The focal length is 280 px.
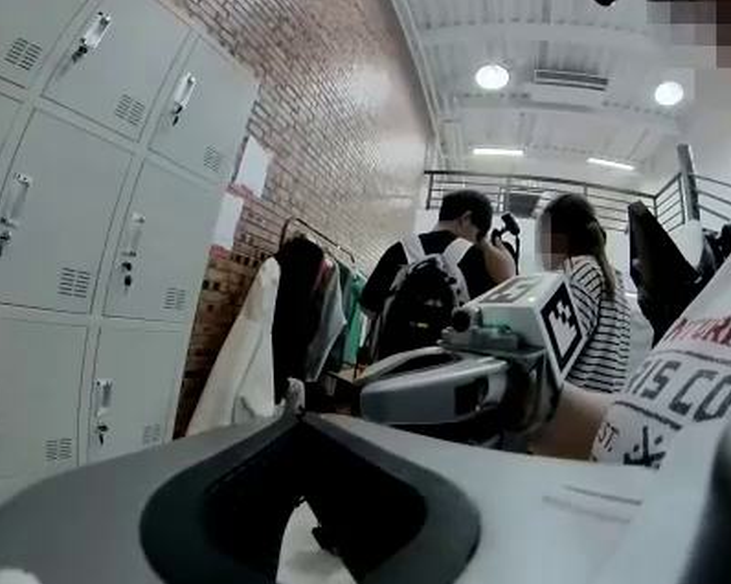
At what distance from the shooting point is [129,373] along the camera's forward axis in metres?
0.563

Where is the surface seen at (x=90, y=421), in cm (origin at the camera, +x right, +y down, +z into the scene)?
(-69.0, 35.8, 45.7)

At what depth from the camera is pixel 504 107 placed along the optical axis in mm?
4419

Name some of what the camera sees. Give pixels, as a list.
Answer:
- lockers [19, 243]

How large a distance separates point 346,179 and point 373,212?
741mm

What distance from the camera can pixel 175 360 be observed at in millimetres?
705

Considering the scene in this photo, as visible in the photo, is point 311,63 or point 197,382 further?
point 311,63

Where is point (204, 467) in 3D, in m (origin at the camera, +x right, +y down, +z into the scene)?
(-0.040, 0.048, 0.058)

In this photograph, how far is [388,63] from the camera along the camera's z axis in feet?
9.481

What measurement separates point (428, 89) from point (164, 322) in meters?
5.516

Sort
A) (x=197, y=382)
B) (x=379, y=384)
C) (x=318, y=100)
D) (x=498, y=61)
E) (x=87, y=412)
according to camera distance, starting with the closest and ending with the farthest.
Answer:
(x=379, y=384) < (x=87, y=412) < (x=197, y=382) < (x=318, y=100) < (x=498, y=61)

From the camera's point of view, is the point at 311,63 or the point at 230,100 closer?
the point at 230,100

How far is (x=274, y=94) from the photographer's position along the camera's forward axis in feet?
4.603

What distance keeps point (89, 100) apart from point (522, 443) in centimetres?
91.3

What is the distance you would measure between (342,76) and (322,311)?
2.076m

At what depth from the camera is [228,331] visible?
4.728 ft

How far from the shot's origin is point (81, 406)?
1.423 feet

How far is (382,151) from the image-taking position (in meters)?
3.035
